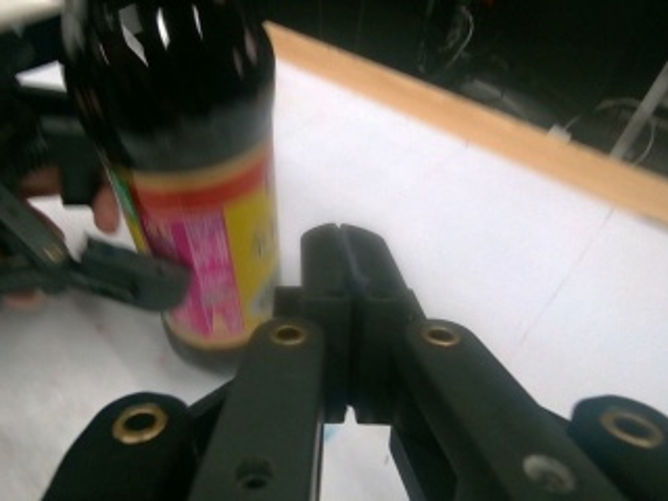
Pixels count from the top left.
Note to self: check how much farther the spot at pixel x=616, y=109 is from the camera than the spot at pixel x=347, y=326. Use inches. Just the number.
56.3
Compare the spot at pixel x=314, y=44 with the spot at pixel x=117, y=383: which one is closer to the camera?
spot at pixel x=117, y=383
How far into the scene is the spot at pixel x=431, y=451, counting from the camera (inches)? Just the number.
2.7
